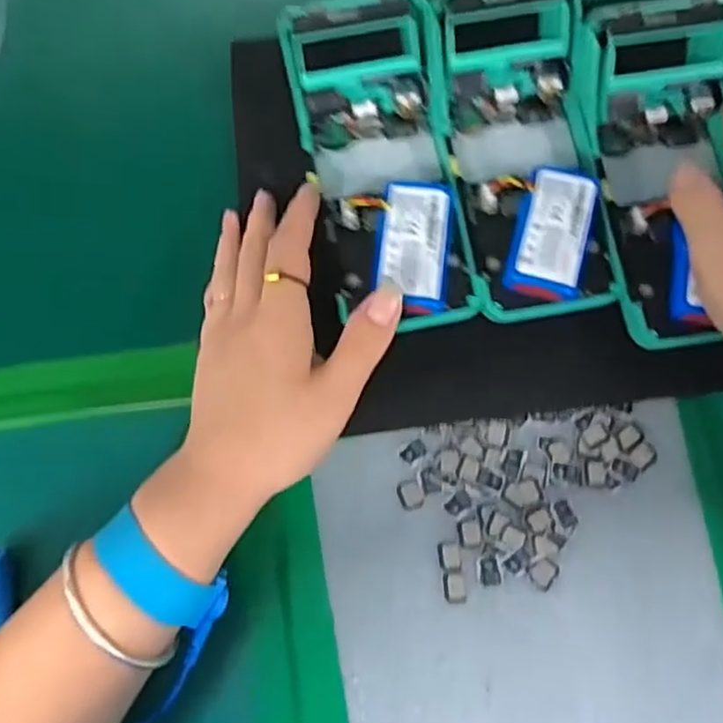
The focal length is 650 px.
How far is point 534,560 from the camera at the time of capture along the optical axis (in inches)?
13.07

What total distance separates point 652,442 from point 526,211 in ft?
0.46

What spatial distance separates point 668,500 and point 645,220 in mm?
145

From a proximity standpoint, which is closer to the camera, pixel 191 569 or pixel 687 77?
pixel 191 569

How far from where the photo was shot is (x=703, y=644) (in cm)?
31.9

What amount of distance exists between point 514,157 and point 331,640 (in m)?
0.27

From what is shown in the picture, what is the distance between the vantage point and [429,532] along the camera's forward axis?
1.112 feet

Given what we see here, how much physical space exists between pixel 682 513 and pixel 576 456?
0.06 metres

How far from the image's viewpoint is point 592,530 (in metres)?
0.34

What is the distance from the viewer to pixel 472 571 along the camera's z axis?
333mm

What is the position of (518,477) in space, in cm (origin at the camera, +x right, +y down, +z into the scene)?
(8.2, 6.1, 34.3)

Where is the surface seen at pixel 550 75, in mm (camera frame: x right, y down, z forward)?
(100, -152, 340)

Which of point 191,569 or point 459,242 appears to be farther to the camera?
point 459,242

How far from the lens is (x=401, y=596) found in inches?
13.12

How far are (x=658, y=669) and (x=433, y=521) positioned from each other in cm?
12.8

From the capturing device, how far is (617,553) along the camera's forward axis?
33.1cm

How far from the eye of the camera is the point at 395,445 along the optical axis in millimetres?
351

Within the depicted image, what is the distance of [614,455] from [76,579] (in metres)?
0.26

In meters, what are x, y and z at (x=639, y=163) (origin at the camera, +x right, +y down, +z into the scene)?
(0.151, -0.107, 0.348)

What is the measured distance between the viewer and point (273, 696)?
326mm
